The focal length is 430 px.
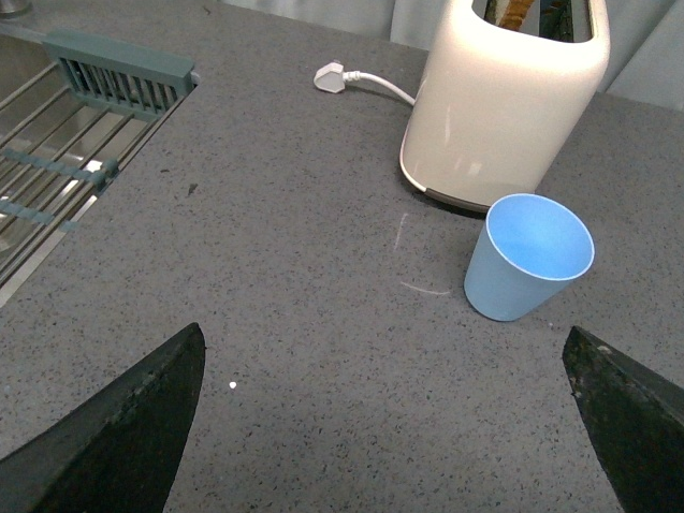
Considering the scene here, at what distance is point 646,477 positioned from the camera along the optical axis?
0.077 metres

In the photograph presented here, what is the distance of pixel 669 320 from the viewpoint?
0.364 m

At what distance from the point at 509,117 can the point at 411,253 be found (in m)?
0.135

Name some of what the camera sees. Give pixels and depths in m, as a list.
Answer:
- sink rack [62,140]: 0.520 m

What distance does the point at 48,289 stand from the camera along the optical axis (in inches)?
13.10

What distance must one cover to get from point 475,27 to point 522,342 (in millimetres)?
239

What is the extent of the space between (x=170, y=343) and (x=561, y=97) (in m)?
0.323

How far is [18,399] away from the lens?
281 millimetres

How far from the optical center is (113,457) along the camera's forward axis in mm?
67

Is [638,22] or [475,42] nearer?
[475,42]

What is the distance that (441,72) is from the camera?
331mm

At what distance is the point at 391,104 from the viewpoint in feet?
1.693

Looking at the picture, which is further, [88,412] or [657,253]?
[657,253]

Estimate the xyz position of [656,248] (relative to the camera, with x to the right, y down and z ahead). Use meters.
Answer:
(0.306, -0.008, 0.414)

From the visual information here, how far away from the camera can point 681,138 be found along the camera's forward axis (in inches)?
20.81

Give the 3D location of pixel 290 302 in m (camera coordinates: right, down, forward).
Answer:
(-0.041, 0.037, 0.343)

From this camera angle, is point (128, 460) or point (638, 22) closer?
point (128, 460)

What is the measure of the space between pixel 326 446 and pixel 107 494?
23.1 centimetres
